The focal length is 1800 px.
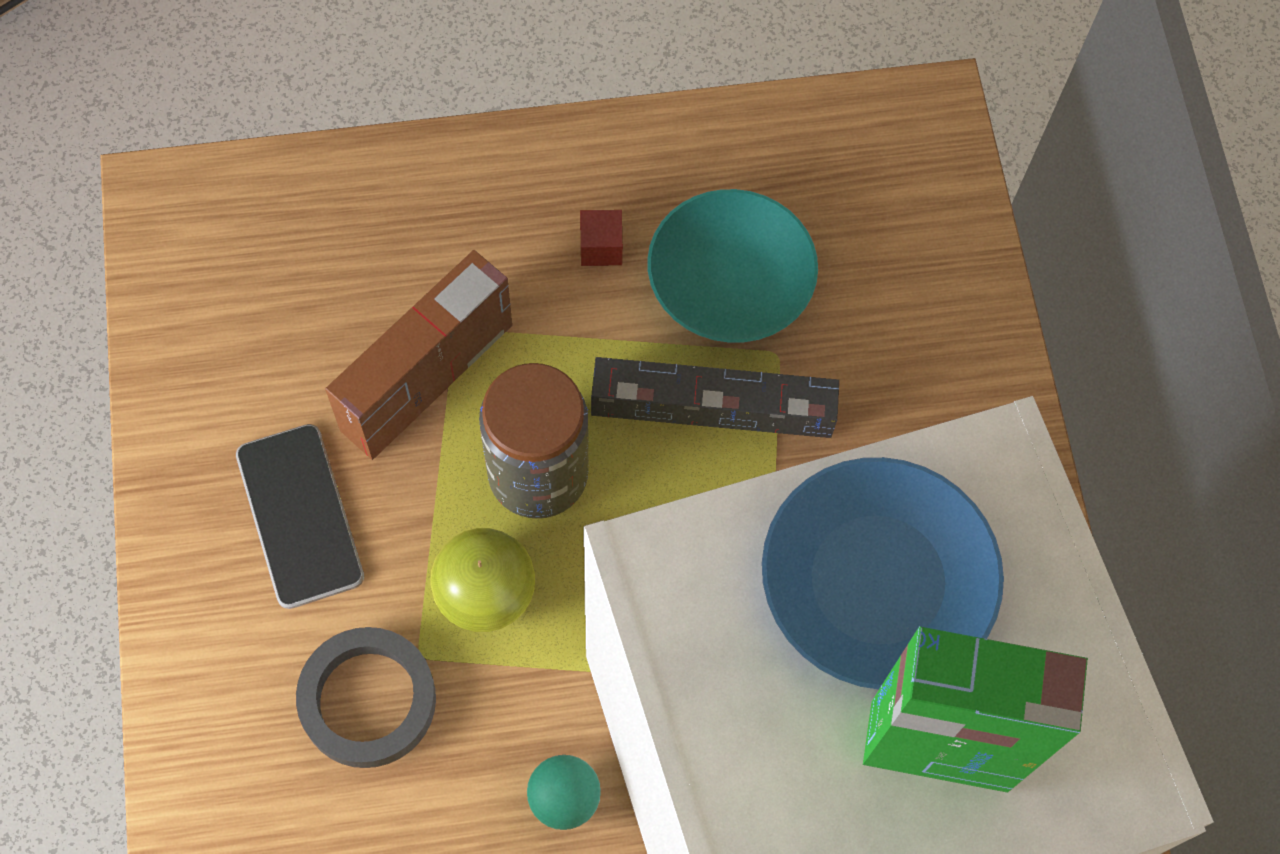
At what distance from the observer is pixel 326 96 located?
105.87 inches

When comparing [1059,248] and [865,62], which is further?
[865,62]

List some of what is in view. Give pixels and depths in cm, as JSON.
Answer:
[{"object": "phone", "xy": [299, 516], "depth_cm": 148.1}, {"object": "ball", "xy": [563, 792], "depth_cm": 135.6}]

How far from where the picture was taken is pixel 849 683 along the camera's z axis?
3.639 ft

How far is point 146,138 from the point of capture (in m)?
2.656

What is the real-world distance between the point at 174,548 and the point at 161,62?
1.427 meters

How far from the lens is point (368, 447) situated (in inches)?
58.30

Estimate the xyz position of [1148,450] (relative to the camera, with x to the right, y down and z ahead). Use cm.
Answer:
(46.7, 2.2, 165.6)

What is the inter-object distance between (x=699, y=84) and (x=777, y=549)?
1698 millimetres

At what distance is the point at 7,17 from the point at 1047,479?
208.9cm

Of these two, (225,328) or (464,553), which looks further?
(225,328)

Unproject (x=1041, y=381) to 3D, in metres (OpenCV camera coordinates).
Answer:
(0.346, -0.039, 1.551)

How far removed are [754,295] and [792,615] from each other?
51.6 cm

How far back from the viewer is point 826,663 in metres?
1.093

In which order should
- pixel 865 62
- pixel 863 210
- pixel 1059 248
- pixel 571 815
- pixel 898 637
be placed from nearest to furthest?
pixel 898 637 < pixel 571 815 < pixel 863 210 < pixel 1059 248 < pixel 865 62

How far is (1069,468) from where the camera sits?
1.522 meters

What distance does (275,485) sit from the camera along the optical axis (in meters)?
1.491

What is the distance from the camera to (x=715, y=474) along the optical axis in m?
1.511
